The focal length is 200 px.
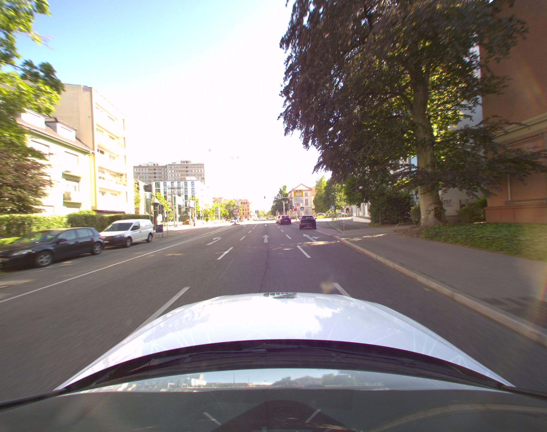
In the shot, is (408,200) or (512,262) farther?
(408,200)

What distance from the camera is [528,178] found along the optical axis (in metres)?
9.32

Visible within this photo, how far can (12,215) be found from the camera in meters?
12.1

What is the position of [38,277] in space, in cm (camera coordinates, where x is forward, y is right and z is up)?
(651, -761, -196)

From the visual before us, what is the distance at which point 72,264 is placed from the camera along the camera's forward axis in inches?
337

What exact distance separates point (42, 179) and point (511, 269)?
26.1 m

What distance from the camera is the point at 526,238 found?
576 centimetres

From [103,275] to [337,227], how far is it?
19848 millimetres

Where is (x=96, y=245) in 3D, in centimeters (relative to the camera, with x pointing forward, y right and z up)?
(1063, -941, -158)

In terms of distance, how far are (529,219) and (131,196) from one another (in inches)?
1929

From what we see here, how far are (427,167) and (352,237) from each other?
5.25 m

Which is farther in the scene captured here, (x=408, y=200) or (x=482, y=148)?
(x=408, y=200)

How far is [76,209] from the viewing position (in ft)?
76.7

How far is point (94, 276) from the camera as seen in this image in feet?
19.4

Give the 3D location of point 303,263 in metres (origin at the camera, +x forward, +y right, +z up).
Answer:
(6.62, 0.84, -1.55)

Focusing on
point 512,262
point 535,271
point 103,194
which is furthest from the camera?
point 103,194

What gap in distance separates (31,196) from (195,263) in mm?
15559

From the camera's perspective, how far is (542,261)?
4950 mm

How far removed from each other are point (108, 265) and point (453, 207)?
72.7 feet

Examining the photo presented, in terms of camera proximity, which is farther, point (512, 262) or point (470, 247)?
point (470, 247)

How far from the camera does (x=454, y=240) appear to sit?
8.04 m

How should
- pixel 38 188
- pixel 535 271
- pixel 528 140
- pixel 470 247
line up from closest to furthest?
1. pixel 535 271
2. pixel 470 247
3. pixel 528 140
4. pixel 38 188

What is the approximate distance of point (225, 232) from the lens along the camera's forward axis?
21.4 meters
